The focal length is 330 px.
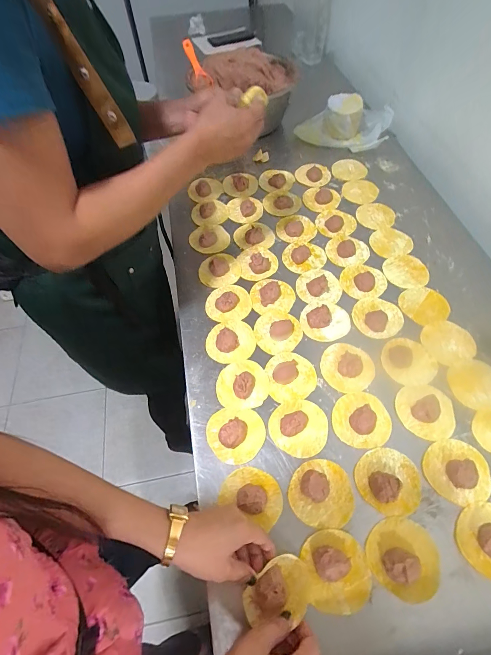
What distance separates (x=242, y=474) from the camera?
44.4 centimetres

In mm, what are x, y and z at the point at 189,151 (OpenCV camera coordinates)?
(-72, -227, 421)

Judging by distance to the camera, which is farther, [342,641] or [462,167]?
[462,167]

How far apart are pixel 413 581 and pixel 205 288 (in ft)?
1.69

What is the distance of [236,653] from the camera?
292 millimetres

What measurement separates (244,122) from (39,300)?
0.43 metres

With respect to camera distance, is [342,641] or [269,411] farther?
[269,411]

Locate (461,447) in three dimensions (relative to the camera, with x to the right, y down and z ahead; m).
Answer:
(0.296, 0.165, 0.448)

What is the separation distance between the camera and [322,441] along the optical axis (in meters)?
0.46

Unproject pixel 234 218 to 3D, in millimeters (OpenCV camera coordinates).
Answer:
(-23, -234, 701)

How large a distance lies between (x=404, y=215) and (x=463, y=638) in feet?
2.24

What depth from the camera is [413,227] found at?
681 millimetres

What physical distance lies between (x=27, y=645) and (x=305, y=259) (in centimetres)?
60.3

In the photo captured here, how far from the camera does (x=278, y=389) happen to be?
0.51 metres

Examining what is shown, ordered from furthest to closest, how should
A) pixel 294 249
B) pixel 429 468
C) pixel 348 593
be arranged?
1. pixel 294 249
2. pixel 429 468
3. pixel 348 593

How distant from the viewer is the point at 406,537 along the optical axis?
39.9 centimetres

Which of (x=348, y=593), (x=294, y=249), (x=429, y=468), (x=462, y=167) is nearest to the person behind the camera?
(x=348, y=593)

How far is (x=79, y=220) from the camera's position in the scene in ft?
1.19

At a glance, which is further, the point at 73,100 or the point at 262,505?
the point at 73,100

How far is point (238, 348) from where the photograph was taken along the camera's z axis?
0.55 m

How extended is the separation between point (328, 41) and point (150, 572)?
1779 mm

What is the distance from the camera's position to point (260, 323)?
0.57 metres

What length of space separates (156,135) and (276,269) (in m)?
0.32
